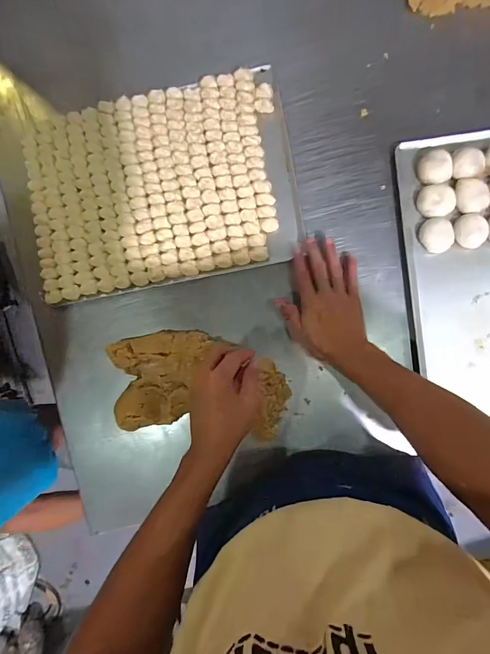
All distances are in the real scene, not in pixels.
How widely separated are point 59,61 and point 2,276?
45.45 inches

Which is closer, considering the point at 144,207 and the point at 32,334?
the point at 144,207

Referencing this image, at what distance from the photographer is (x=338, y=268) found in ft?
1.798

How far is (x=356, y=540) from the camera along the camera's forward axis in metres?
0.335

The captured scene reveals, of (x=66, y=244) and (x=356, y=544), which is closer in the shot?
(x=356, y=544)

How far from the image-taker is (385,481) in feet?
1.804

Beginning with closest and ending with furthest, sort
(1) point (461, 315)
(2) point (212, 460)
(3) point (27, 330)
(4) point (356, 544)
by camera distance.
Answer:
(4) point (356, 544) < (2) point (212, 460) < (1) point (461, 315) < (3) point (27, 330)

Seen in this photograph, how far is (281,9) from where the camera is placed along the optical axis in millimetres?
576

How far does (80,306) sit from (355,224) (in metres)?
0.504

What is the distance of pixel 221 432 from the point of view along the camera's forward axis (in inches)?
16.94

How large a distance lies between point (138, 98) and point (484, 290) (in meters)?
0.664

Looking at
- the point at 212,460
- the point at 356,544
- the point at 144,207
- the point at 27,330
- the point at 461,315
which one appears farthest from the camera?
the point at 27,330

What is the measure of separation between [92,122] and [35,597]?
1.935 metres

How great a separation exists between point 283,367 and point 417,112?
516 mm

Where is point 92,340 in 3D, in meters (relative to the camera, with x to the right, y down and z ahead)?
(-0.272, 0.024, 0.636)

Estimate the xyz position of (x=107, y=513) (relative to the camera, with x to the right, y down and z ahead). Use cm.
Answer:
(-25.2, 34.3, 65.4)

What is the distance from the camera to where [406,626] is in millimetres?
253

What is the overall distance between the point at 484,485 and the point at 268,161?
547 mm

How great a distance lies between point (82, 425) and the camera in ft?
2.061

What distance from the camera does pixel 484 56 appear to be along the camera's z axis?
23.58 inches

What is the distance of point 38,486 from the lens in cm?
76.9

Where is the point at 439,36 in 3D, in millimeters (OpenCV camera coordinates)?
(328, -489, 600)

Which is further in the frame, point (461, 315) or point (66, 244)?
point (66, 244)
